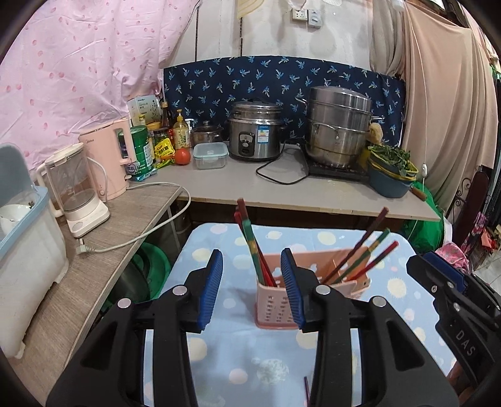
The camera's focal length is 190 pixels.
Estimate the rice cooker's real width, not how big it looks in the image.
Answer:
The estimated width of the rice cooker is 9.1 in.
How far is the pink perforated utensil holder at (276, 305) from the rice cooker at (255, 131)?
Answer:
In the real scene, the pink perforated utensil holder and the rice cooker are separated by 26.9 in, point to point.
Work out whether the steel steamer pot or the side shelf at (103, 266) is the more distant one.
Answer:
Of the steel steamer pot and the side shelf, the one sitting further away is the steel steamer pot.
